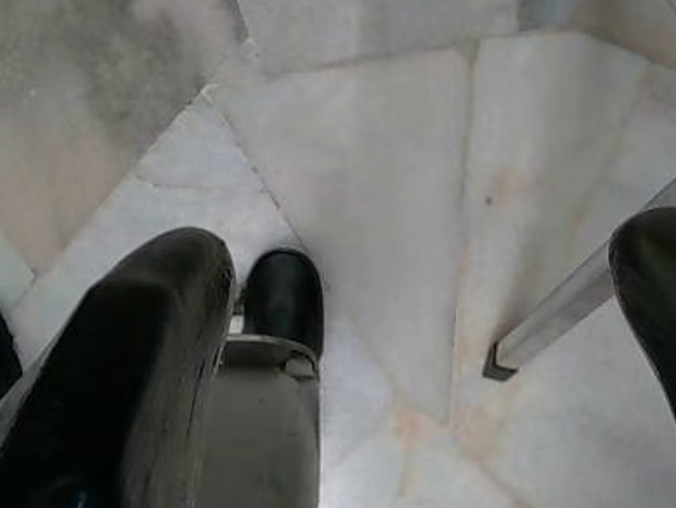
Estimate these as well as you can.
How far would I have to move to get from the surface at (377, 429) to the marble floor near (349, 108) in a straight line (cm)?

29.3 centimeters

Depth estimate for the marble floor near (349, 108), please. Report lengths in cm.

61.1 centimeters

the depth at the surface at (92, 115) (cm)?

60.9 centimeters

